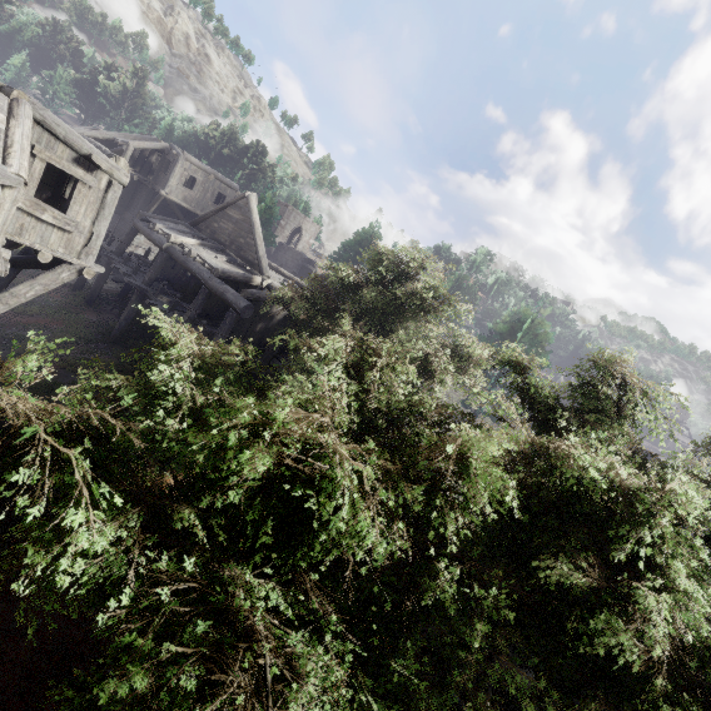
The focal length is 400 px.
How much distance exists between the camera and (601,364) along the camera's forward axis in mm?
6761

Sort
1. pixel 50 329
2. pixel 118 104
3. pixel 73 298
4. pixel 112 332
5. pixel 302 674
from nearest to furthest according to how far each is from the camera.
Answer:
1. pixel 302 674
2. pixel 50 329
3. pixel 112 332
4. pixel 73 298
5. pixel 118 104

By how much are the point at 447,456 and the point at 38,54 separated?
9073 centimetres

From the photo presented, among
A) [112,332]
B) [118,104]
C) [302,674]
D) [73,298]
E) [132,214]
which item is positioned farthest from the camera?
[118,104]

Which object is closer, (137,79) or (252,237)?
(252,237)

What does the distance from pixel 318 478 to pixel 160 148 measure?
1250 inches

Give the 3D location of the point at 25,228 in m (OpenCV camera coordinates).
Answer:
(-8.13, -3.14, 10.08)

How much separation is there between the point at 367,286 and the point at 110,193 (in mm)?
7618

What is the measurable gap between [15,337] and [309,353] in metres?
15.4

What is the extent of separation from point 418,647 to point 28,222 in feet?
40.2

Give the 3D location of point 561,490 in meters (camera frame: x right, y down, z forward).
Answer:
(2.74, 1.79, 5.28)

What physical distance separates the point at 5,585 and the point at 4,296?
6737 millimetres

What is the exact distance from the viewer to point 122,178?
10771 mm

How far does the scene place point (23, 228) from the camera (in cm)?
1005

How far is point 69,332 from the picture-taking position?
57.5 feet

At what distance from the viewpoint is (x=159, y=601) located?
352 centimetres

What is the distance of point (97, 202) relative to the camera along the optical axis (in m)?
10.7

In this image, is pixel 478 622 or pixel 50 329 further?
pixel 50 329

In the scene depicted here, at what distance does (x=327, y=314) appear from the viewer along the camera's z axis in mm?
13353

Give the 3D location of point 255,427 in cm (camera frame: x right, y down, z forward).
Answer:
(-70, 51, 286)

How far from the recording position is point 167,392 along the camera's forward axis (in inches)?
216

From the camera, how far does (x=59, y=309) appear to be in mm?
18985

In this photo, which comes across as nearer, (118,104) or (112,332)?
(112,332)
